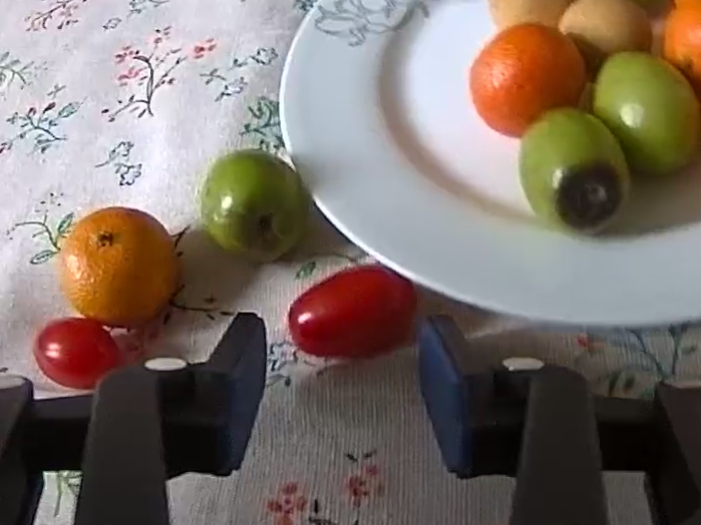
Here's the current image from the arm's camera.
What's the grasp width for the oblong red tomato at pixel x=356, y=313?
A. 1.4cm
B. 3.0cm
C. 6.4cm
D. 13.7cm
B. 3.0cm
In this image, which is closer: the green fruit at pixel x=574, y=167 or the round white plate at pixel x=389, y=145?
A. the round white plate
B. the green fruit
B. the green fruit
Planning a pinch grasp on the green fruit at pixel x=574, y=167: how wide is it?
A. 5.0cm
B. 9.5cm
C. 2.6cm
C. 2.6cm
camera to the oblong red tomato at pixel x=356, y=313 distance pls
A. 11.1cm
B. 17.2cm
B. 17.2cm
